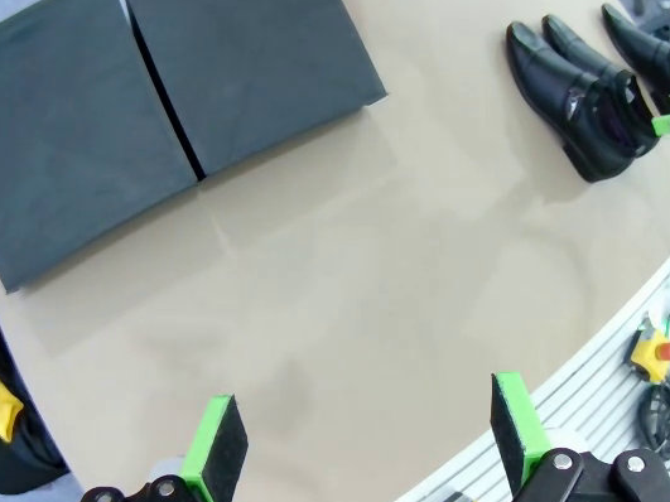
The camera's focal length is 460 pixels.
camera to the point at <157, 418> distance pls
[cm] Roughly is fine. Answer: 41
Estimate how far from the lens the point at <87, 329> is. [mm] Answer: 411
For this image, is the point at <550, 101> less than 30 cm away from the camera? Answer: no
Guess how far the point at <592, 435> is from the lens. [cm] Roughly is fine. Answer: 68
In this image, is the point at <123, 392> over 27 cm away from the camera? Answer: yes
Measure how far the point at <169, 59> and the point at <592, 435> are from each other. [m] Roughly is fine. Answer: 0.85
